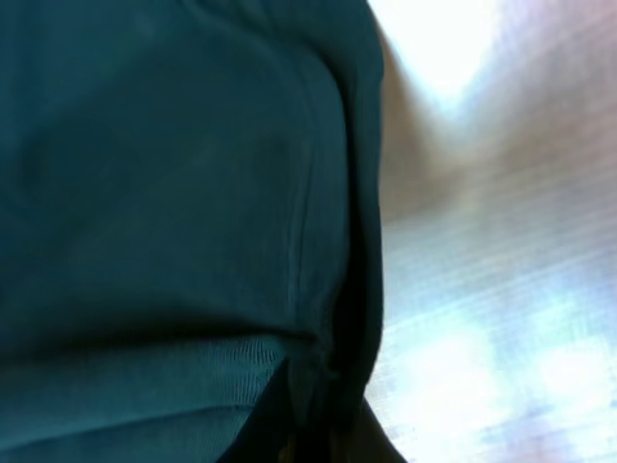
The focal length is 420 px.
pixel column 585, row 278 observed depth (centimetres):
23
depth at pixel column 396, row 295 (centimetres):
27
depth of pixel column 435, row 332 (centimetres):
27
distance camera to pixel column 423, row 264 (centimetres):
26
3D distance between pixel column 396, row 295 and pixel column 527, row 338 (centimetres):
8
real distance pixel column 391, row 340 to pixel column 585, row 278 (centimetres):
12
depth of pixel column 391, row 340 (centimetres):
28
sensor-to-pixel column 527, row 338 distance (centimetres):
25
